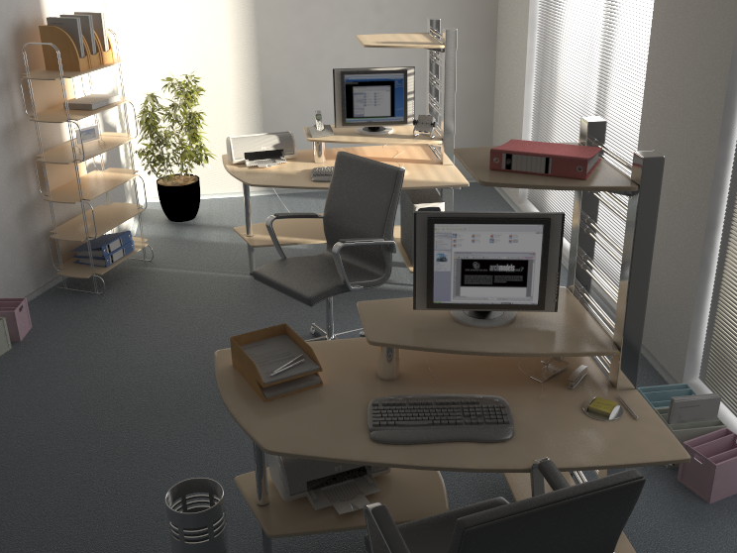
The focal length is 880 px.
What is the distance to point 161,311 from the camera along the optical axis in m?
5.38

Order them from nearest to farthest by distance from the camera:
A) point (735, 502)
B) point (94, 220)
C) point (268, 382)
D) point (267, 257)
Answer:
point (268, 382)
point (735, 502)
point (94, 220)
point (267, 257)

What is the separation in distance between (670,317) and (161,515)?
2.67 meters

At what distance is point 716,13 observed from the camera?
386 centimetres

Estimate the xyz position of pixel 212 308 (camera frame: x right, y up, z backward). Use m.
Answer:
(-0.96, -0.20, -5.41)

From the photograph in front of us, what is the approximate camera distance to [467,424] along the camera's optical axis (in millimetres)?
2846

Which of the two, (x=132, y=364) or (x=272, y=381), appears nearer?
(x=272, y=381)

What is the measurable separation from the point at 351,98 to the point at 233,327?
1649 millimetres

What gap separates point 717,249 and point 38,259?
4.05m

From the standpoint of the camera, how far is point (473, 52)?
7229 millimetres

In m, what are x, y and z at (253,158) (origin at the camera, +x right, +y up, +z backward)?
(-0.75, 0.77, -5.73)

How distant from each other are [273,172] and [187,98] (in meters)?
1.51

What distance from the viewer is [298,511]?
10.4 ft

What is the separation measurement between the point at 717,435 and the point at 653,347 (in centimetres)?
99

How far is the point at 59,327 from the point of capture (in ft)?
17.1

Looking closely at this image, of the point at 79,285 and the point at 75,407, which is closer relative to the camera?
the point at 75,407

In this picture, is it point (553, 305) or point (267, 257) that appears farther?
point (267, 257)

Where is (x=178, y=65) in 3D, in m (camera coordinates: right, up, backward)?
(-1.50, 1.66, -6.94)

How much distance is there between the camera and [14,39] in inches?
205

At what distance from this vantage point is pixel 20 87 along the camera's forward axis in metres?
5.31

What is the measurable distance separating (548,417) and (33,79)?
12.9ft

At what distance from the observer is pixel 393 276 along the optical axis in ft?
19.1

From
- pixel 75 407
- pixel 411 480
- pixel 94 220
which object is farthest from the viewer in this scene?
pixel 94 220
